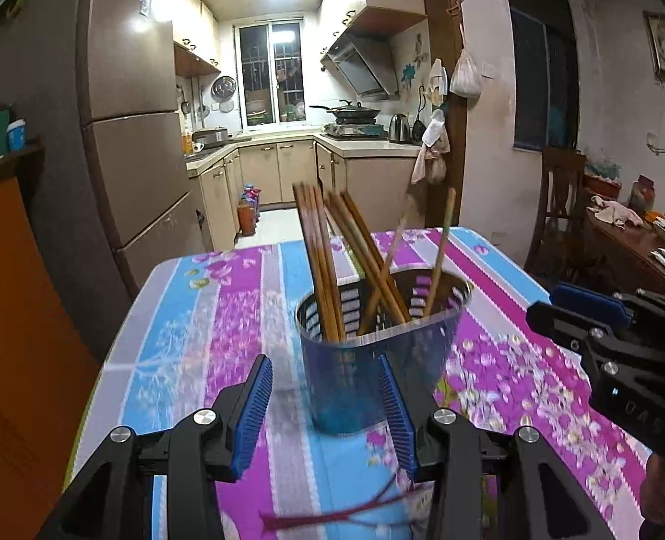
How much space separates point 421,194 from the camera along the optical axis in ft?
5.708

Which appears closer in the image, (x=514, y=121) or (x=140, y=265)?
(x=140, y=265)

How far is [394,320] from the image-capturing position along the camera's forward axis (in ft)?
0.880

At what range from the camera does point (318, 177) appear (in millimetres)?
2710

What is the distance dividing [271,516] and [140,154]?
0.934 m

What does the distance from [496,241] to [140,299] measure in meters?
1.851

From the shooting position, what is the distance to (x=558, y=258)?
4.778 ft

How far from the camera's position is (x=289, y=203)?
3.179m

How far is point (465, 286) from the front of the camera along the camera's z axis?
249 mm

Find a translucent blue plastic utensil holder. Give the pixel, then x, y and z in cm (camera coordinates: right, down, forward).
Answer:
(375, 340), at (3.0, 4.9, 20.0)

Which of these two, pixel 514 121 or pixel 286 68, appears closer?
pixel 514 121

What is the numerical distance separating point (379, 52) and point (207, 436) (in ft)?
8.013

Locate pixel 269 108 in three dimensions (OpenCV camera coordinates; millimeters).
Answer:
(-737, -1941, 3108)

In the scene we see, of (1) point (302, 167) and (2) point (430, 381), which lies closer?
(2) point (430, 381)

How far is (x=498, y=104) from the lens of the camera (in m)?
1.227

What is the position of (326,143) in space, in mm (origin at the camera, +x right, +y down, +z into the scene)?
(-43, -936, 2040)

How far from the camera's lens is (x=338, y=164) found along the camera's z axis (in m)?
1.774

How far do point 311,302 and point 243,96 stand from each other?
3.539 metres

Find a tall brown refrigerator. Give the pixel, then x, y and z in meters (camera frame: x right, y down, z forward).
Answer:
(133, 114), at (-0.587, -0.475, 0.643)
